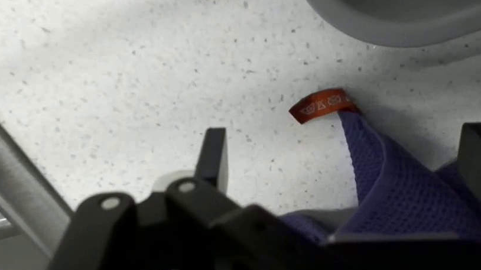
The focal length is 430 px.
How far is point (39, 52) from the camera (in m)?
0.223
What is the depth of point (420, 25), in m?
0.194
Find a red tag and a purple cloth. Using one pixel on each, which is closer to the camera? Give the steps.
Red tag: pixel (324, 104), depth ≈ 22.9 cm
Purple cloth: pixel (406, 199), depth ≈ 20.3 cm
Comparison: 20.3 < 22.9
Closer: purple cloth
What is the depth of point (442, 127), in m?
0.244
